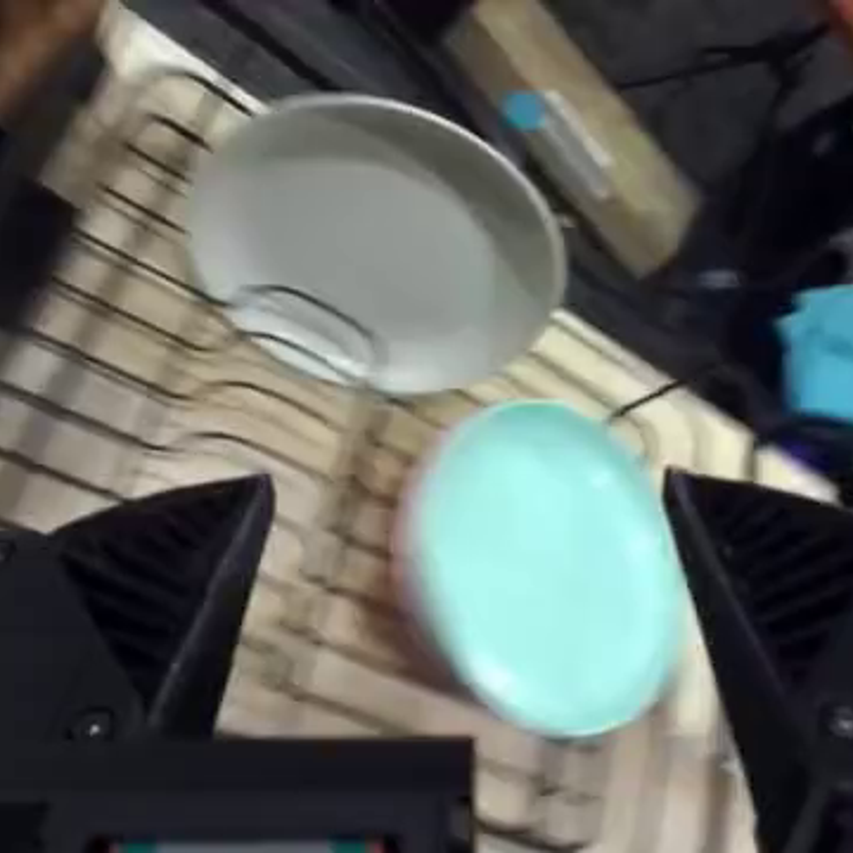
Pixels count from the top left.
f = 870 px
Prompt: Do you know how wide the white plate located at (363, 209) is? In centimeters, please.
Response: 17.4 centimeters wide.

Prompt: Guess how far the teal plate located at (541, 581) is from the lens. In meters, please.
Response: 0.467 meters or so.

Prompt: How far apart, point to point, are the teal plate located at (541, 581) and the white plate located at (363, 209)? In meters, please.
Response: About 0.216 meters, straight-line.

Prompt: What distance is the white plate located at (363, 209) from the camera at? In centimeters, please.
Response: The depth is 42.2 centimeters.

